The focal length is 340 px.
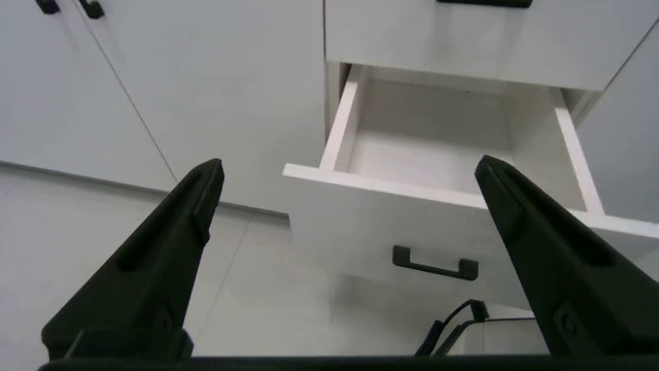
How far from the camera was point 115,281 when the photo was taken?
74 millimetres

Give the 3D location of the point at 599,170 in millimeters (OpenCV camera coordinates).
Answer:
(436, -33, 544)

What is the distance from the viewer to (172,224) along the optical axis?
3.67 inches

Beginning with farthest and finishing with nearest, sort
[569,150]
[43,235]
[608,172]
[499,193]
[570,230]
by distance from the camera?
[43,235], [608,172], [569,150], [499,193], [570,230]

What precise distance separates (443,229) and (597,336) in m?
0.294

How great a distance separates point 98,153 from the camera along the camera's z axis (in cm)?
79.9

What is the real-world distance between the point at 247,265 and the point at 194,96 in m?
0.436

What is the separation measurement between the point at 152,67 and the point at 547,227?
0.638 meters

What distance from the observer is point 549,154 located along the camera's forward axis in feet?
1.578

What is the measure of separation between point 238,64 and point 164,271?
1.673ft

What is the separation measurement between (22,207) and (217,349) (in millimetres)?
744

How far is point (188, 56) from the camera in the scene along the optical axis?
0.537m

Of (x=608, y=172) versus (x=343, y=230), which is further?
(x=608, y=172)

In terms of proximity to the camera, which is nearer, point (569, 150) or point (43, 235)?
point (569, 150)

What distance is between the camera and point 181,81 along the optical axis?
1.904 feet

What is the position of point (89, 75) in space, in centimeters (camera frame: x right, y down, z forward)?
(-44.4, -21.1, 61.5)

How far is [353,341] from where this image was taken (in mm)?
739

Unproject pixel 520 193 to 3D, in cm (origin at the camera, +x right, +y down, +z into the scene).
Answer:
(6.0, 0.1, 10.6)

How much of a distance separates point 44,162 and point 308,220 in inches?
34.51

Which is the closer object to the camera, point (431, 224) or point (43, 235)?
point (431, 224)

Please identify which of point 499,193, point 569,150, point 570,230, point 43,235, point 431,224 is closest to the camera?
point 570,230

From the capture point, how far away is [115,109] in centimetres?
66.9

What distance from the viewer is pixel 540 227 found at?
0.092 m
